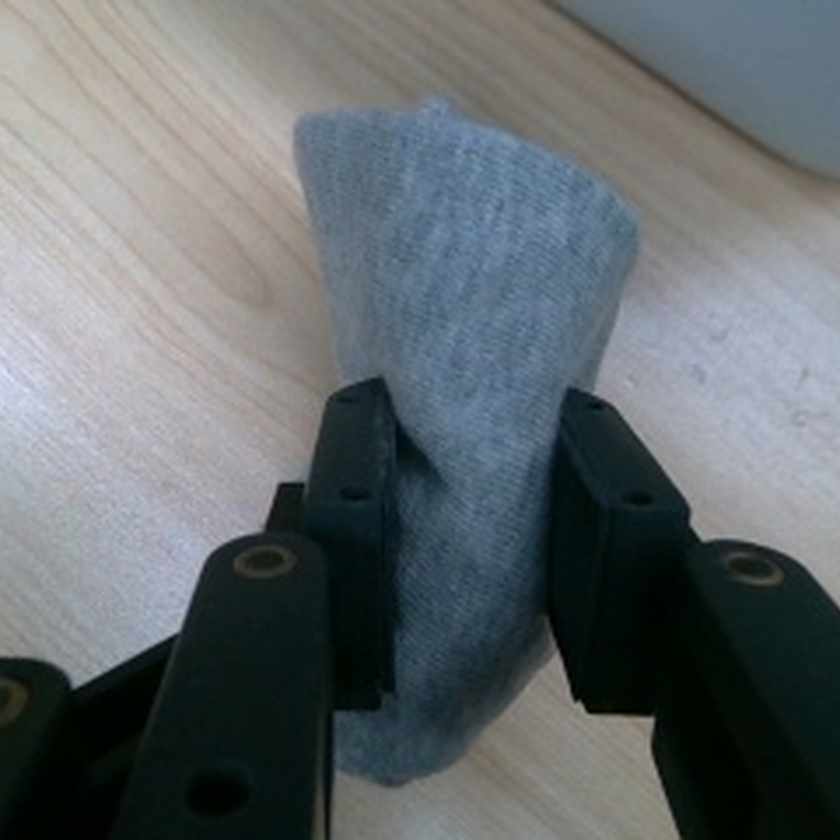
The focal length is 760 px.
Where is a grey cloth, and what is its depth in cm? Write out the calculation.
Location: (477, 239)
Edge pixels: (461, 118), (501, 708)
Span in the image = sqrt((501 - 461)**2 + (708 - 118)**2) = 591 px
True span ~ 7.0 cm
Distance = focal length * true span / span in the image = 760 * 7.0 / 591 = 9.0 cm
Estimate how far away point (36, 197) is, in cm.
14.6
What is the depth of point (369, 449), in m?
0.084
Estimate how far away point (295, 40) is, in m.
0.147
